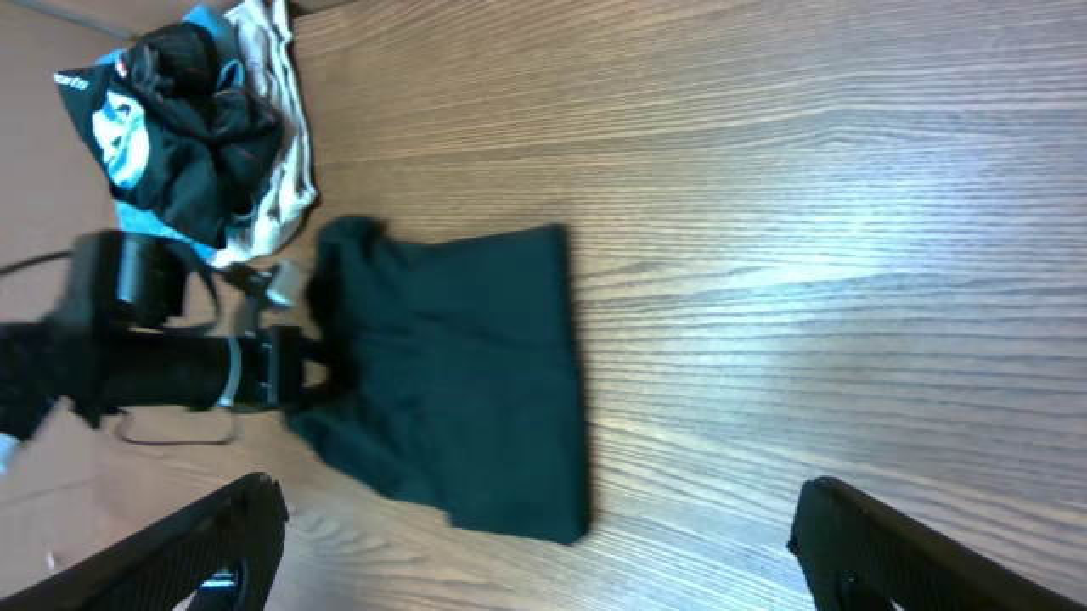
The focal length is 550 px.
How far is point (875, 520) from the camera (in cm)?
7.4
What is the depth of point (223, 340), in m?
0.439
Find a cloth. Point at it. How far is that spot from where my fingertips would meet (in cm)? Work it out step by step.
Where the fingertips would meet: pixel (537, 505), depth ≈ 9.5 cm
Cloth: pixel (450, 423), depth ≈ 49.5 cm
Ahead = object depth - fingertip depth = 49.5 - 9.5 = 40.0 cm
Right of the fingertips ≈ -7.8 cm
Down from the fingertips ≈ 7.3 cm
Distance = sqrt(ahead^2 + right^2 + down^2) = sqrt(40.0^2 + (-7.8)^2 + 7.3^2) = 41.4 cm
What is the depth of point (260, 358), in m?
0.451
